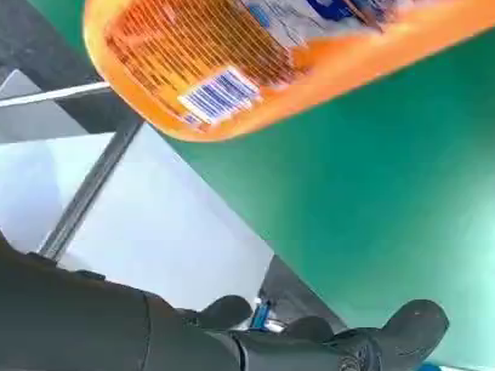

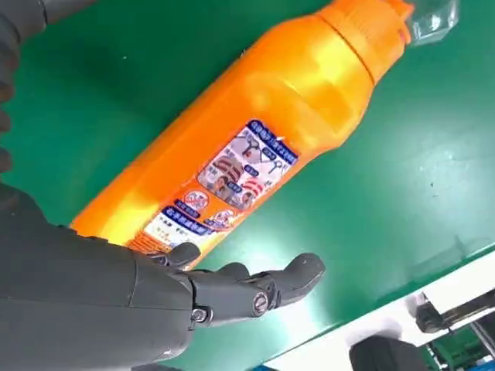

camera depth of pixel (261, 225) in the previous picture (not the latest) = 0.391 metres.
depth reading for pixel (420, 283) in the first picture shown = 0.374 metres.
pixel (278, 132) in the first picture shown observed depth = 0.285 metres.
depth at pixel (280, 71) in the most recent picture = 0.172 metres.
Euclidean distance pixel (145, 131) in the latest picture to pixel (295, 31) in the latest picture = 0.114 metres.
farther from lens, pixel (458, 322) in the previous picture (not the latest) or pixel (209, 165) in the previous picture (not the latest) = Pixel (458, 322) in the previous picture (not the latest).
